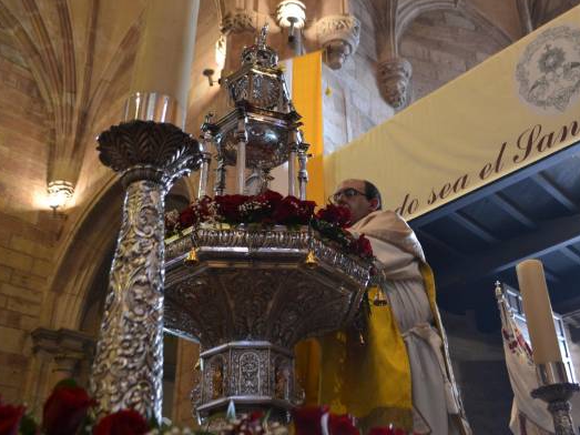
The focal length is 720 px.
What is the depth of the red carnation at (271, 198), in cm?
231.7
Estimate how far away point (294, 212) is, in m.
2.30
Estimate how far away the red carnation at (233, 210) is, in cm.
227.9
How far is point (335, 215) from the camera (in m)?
2.46
